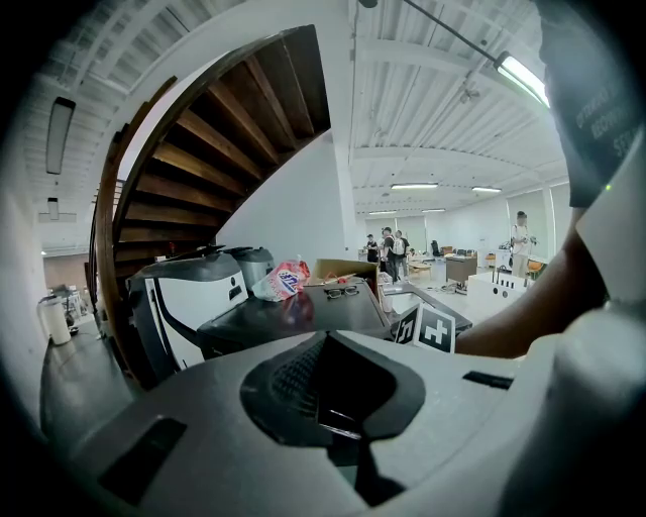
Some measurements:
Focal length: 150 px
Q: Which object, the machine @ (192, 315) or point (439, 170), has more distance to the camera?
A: point (439, 170)
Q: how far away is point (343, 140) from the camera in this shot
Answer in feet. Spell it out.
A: five feet
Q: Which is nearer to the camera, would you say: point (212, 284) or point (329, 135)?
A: point (212, 284)
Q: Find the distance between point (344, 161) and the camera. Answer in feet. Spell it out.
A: seven feet
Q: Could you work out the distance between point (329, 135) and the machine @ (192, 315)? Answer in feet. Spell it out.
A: seven feet
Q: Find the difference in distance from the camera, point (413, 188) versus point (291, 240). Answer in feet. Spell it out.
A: five feet
